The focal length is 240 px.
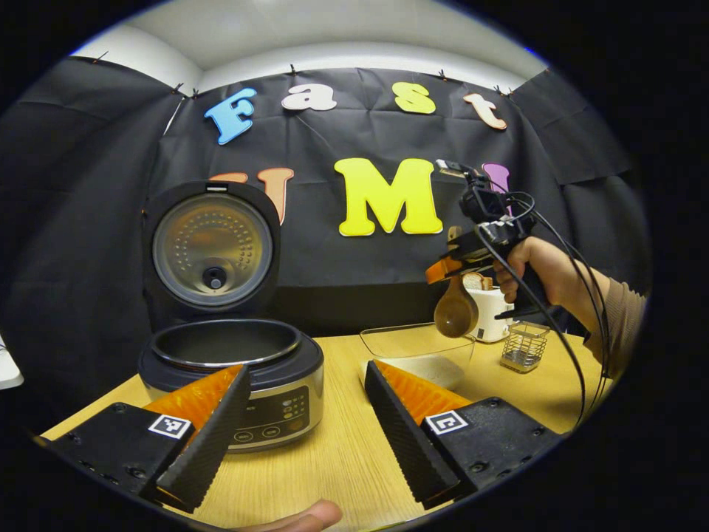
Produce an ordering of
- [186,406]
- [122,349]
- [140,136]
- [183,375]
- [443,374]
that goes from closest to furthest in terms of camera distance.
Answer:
1. [186,406]
2. [183,375]
3. [443,374]
4. [122,349]
5. [140,136]

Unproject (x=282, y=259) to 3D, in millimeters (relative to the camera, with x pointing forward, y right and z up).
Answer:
(668, -212, 22)

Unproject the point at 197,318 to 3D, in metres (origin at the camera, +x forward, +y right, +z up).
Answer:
(0.289, -0.235, -0.093)

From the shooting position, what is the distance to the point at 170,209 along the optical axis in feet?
0.778

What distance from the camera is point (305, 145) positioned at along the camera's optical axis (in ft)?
2.341

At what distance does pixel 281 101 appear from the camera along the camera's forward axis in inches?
27.78

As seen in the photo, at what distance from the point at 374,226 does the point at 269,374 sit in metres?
0.596

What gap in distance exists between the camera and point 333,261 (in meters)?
0.686

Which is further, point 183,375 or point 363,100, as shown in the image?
point 363,100

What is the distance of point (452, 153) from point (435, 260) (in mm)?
455

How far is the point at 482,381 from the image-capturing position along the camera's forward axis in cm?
33.5

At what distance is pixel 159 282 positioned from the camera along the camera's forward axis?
245 millimetres

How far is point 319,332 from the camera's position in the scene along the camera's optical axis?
697mm

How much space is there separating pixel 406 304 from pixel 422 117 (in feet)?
2.631

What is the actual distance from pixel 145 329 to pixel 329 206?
0.804m

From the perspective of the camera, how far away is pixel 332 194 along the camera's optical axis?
2.302ft

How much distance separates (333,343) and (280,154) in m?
0.728

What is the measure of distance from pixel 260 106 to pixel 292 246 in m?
0.710

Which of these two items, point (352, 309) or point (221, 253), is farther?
point (352, 309)

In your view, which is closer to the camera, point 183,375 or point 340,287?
point 183,375

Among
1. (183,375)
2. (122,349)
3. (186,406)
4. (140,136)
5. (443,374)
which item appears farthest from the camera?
(140,136)

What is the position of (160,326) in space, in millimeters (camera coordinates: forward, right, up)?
(583, -664, -245)

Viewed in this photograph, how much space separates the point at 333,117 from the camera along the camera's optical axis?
2.335 ft
